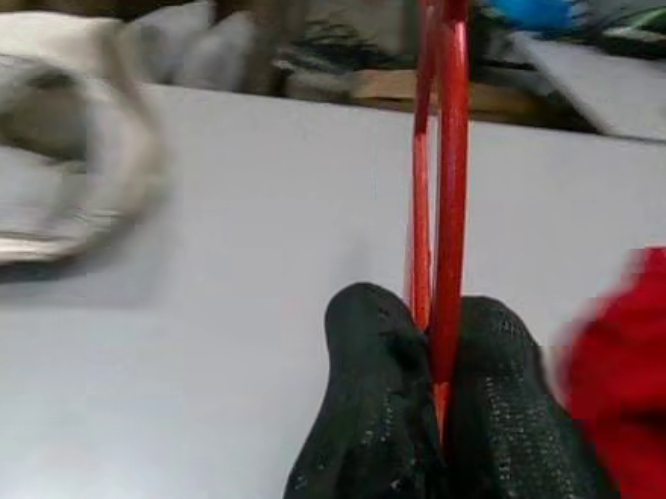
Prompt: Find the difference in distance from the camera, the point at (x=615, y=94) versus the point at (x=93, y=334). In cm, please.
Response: 56.4 cm

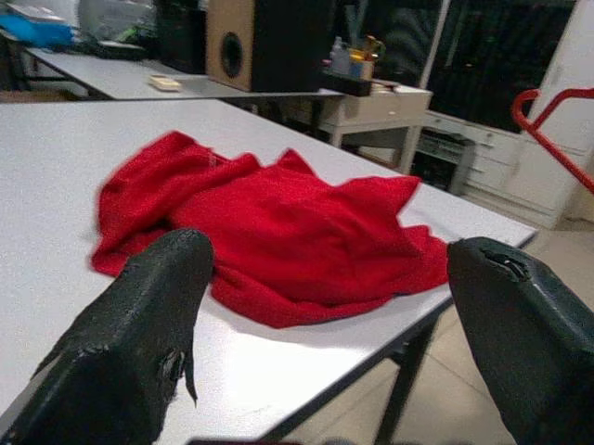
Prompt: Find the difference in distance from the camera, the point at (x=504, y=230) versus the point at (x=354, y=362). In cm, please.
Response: 21.5 cm

